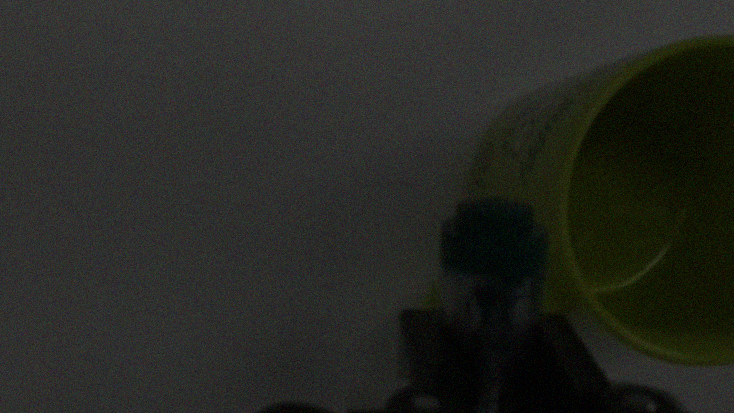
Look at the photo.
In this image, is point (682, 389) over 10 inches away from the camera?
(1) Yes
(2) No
1

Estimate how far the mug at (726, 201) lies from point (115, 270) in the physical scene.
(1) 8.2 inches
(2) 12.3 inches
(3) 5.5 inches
1

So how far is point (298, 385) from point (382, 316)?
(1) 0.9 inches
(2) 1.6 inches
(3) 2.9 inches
2

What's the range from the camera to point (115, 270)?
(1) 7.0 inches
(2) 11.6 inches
2

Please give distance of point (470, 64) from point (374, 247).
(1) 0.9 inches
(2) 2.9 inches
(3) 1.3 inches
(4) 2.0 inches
2

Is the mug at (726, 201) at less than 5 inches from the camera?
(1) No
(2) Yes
1

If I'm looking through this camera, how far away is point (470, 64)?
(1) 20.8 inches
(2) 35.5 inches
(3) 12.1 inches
3

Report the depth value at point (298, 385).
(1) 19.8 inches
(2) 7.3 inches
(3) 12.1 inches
3

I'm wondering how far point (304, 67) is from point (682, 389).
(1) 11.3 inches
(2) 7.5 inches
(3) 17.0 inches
2

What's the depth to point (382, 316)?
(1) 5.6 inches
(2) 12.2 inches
2

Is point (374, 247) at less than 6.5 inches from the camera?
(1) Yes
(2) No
2

